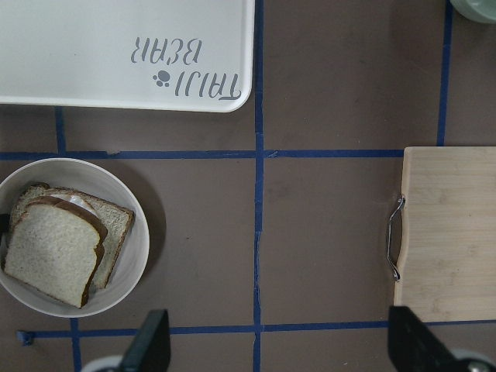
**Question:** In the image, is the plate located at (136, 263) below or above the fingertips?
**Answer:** In the image, the plate located at (136, 263) is above the fingertips.

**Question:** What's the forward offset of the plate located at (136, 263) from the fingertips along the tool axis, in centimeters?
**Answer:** The plate located at (136, 263): 29.1 cm.

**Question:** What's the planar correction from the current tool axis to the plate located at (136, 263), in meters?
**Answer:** The gripper should go 0.157 m left and 0.068 m down.

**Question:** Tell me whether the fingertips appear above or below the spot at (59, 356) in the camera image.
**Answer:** In the camera image, the fingertips are above the spot at (59, 356).

